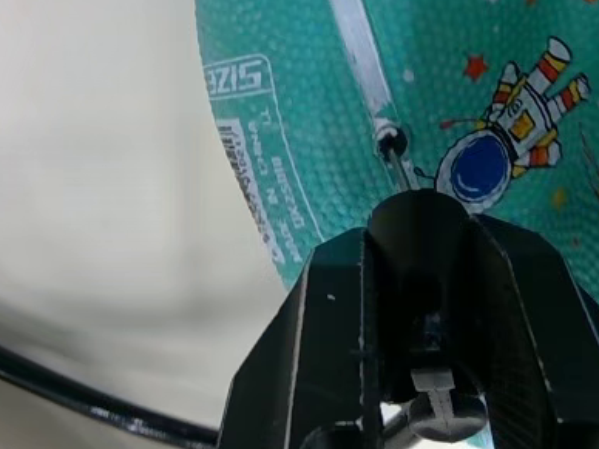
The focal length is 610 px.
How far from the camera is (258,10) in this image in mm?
124

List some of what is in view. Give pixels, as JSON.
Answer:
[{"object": "thin needle", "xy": [392, 155]}]

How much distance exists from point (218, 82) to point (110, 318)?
87 millimetres

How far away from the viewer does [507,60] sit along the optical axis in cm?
11.5

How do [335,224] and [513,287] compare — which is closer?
[513,287]

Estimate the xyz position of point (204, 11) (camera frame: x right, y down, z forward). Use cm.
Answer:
(-2.1, -4.7, 13.3)

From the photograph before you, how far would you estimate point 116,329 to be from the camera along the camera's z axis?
7.34 inches

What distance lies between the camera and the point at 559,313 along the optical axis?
6.8 cm

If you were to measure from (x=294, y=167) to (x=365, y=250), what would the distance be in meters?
0.046

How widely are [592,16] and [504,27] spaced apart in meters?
0.017

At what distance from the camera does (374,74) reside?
0.118 m

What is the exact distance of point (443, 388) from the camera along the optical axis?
0.279ft

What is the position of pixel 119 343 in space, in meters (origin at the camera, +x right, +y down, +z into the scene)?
(-0.053, 0.035, 0.187)

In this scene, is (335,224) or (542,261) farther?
(335,224)

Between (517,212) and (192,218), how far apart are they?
105 millimetres

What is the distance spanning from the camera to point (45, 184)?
0.569ft

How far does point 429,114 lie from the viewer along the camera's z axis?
11.7 cm
